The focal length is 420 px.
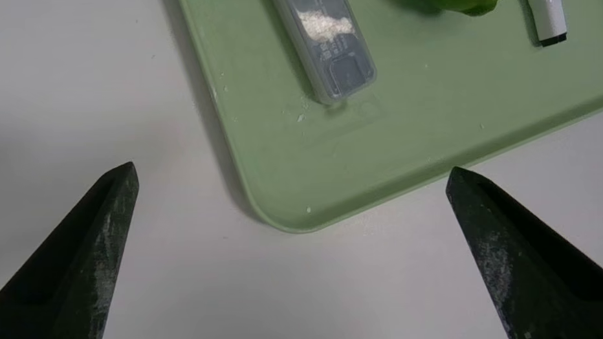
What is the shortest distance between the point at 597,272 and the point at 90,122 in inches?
8.23

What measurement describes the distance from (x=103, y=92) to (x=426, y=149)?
194 mm

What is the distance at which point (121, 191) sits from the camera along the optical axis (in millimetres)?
103

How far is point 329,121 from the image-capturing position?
0.822 feet

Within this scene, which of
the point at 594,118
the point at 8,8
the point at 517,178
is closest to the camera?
the point at 8,8

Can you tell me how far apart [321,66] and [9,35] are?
15.8 centimetres

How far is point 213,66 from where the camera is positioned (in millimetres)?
225

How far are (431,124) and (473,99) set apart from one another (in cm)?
3.6

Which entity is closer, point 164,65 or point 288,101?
point 164,65

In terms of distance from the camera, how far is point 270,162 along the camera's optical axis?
9.39 inches

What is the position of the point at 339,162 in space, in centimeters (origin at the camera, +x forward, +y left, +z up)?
(25.4, -2.2, 0.4)

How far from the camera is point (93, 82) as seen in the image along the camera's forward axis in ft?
0.674

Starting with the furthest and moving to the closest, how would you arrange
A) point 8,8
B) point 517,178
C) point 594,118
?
point 594,118, point 517,178, point 8,8

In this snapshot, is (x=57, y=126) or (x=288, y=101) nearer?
(x=57, y=126)

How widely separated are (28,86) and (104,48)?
42 mm

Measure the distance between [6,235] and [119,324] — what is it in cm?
7.4

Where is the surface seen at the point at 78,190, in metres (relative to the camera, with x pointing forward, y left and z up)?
(0.204, 0.115, -0.011)

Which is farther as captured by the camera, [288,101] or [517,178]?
[517,178]

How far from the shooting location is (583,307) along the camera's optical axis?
77 millimetres

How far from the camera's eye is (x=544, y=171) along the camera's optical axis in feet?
1.026

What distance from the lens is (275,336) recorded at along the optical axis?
0.246m

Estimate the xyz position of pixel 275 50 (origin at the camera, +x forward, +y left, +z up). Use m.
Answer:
(0.238, 0.015, 0.067)

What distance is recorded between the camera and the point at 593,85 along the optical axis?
1.059 ft
